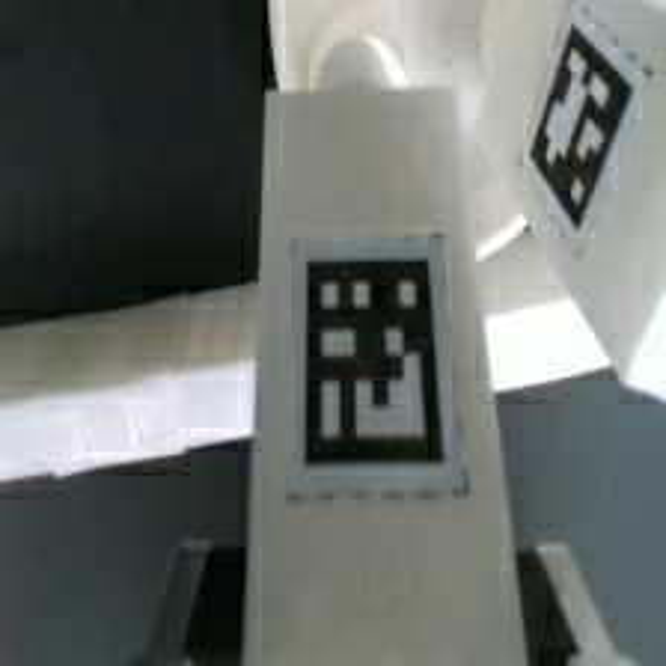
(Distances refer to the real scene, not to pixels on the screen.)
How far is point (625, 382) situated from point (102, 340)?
0.560ft

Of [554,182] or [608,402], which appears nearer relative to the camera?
[554,182]

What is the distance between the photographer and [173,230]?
0.182m

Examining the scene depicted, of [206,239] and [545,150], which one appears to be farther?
[206,239]

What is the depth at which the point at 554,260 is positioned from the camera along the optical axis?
0.117 meters

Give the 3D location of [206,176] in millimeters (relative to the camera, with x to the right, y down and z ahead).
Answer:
(-49, -32, 175)

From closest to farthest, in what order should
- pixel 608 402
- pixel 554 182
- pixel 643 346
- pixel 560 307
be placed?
pixel 643 346
pixel 554 182
pixel 560 307
pixel 608 402

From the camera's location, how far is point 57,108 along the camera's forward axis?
0.540ft

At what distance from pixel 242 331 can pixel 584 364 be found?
0.126 metres

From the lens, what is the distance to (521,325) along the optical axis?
0.546 ft

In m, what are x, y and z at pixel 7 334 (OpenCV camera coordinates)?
(-0.132, 0.002, 0.189)

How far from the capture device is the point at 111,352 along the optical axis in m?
0.176

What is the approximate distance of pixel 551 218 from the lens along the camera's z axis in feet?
0.389

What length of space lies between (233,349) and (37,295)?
3.36 inches

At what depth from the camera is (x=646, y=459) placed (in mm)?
230

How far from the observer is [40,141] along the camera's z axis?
0.168 m

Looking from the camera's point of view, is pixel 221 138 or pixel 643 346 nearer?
pixel 643 346

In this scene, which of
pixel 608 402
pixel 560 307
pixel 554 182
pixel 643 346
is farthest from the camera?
pixel 608 402

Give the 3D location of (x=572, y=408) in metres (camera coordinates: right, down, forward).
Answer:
(0.108, 0.021, 0.218)

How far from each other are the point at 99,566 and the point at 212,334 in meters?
0.119

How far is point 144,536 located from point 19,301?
8.5 cm

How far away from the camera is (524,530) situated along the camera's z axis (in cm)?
24.4
